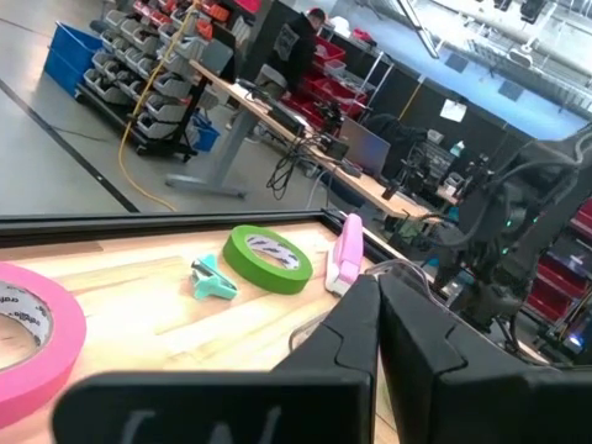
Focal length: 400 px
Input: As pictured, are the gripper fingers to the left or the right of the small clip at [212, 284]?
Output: right
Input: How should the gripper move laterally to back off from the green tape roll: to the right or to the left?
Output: right
